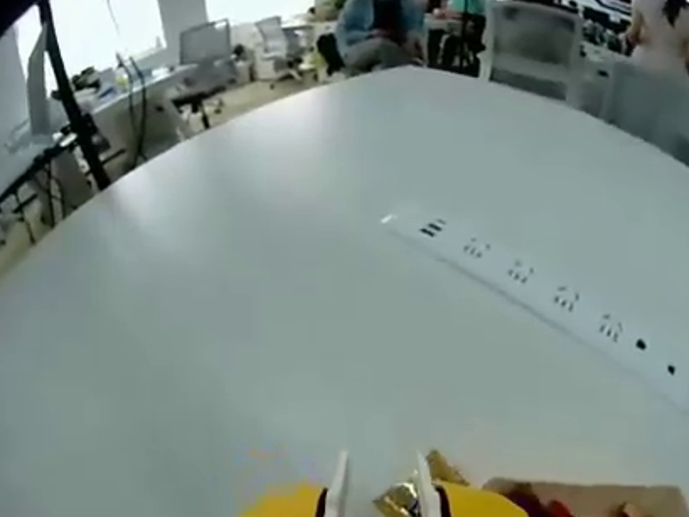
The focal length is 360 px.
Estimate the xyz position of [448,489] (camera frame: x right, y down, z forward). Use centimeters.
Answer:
(3.1, 7.0, 8.9)

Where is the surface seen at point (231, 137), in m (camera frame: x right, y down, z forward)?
(-0.185, -0.203, 0.542)

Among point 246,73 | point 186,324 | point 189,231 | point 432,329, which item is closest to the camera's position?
point 432,329

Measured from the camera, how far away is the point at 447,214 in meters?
0.318

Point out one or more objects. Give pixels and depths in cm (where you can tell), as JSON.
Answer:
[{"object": "white power strip", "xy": [546, 302], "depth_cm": 23.2}, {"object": "shallow wooden tray", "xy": [676, 499]}, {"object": "gold-wrapped candy", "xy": [400, 501], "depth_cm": 14.4}]

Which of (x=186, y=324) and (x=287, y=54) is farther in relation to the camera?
(x=287, y=54)

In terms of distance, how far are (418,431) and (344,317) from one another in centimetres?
9.4

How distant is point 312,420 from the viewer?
18.6 centimetres

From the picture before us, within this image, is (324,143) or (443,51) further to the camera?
(443,51)

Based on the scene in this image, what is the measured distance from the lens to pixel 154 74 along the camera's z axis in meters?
1.743

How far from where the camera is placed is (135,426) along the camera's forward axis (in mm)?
189

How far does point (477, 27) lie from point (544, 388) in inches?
155.33

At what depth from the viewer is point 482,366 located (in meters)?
0.200

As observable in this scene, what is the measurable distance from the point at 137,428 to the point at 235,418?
7.5 cm

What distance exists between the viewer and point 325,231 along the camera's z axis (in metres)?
0.314

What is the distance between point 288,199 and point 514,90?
63.0 centimetres

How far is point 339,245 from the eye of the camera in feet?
0.978

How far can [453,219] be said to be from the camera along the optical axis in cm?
31.2
